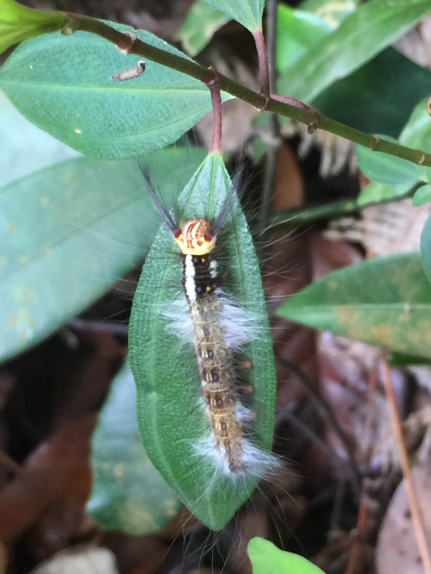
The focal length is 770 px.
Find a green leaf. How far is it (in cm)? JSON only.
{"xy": [180, 366], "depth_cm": 11.6}
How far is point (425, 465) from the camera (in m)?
0.147
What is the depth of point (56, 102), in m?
0.108
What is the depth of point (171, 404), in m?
0.113
